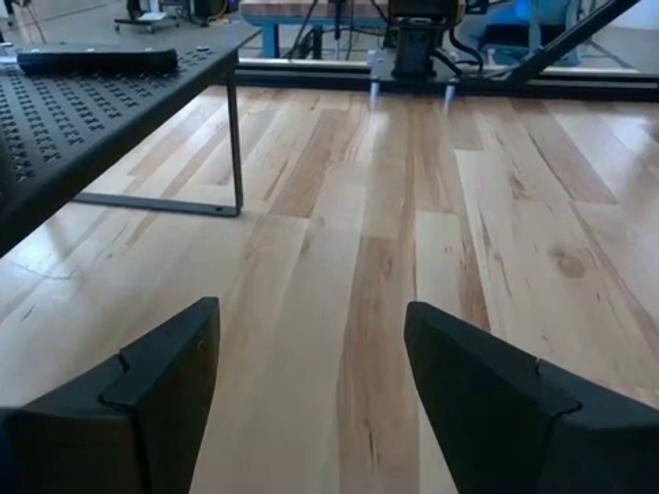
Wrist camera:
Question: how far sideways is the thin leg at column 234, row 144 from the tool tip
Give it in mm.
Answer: Left: 46 millimetres

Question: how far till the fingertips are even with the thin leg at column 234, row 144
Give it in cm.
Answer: About 27.6 centimetres

